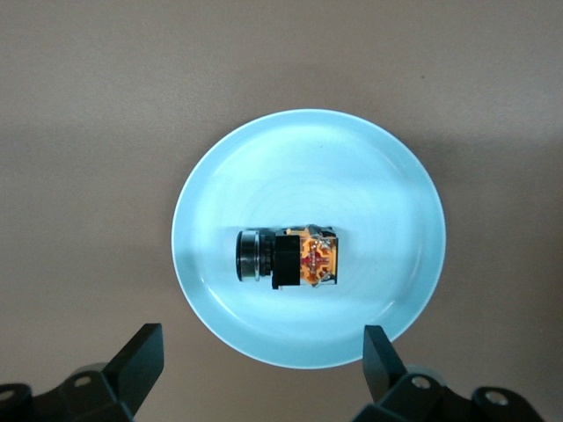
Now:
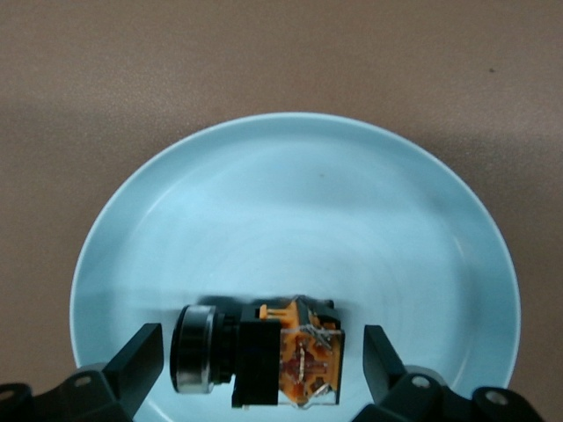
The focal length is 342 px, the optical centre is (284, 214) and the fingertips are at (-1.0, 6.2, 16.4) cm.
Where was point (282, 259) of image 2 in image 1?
[299, 201]
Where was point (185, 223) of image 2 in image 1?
[236, 181]
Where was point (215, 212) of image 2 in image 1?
[254, 173]
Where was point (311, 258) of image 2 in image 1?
[317, 199]
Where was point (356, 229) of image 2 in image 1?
[344, 180]
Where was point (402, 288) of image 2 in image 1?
[375, 217]
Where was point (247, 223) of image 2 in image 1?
[275, 179]
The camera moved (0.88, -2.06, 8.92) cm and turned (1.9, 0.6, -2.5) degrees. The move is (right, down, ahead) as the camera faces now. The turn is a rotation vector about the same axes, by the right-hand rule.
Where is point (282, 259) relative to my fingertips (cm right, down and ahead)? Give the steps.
Match in image 1: (299, 201)
Lens distortion: small
Without the rotation = (299, 201) rotated by (-1.9, -0.6, 2.5) degrees = (296, 213)
Shift in y = 213 - 259 = -46 px
Pixels from centre = 213 - 214 = -1 px
Depth = (focal length * move down - pixels from centre * move ahead) / shift = (342 * (-2.06) - (-1) * 8.92) / (-46) = (-704.52 - (-8.92)) / (-46) = -695.6 / (-46) = 15.1 cm
Right of the camera = (x - centre x) * depth / focal length = (282 - 284) * 15.1 / 342 = -0.1 cm
Down from the camera = (y - centre y) * depth / focal length = (259 - 214) * 15.1 / 342 = 2.0 cm
Offset = (right, down, depth) - fingertips = (-0.1, 2.0, 15.1) - (-1.0, 6.2, 16.4) = (0.9, -4.2, -1.3) cm
Between the fingers? no
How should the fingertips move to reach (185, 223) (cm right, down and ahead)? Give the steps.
Match in image 1: (236, 181)
Lens distortion: small
Without the rotation = (236, 181) rotated by (-1.9, -0.6, 2.5) degrees = (234, 190)
Shift in x = 234 - 185 = 49 px
Pixels from centre = 234 - 284 = -50 px
Depth = (focal length * move right - pixels from centre * move ahead) / shift = (342 * 0.88 - (-50) * 8.92) / 49 = (300.96 - (-446)) / 49 = 746.96 / 49 = 15.2 cm
Right of the camera = (x - centre x) * depth / focal length = (185 - 284) * 15.2 / 342 = -4.4 cm
Down from the camera = (y - centre y) * depth / focal length = (223 - 214) * 15.2 / 342 = 0.4 cm
Offset = (right, down, depth) - fingertips = (-4.4, 0.4, 15.2) - (-1.0, 6.2, 16.4) = (-3.4, -5.8, -1.2) cm
Between the fingers? no
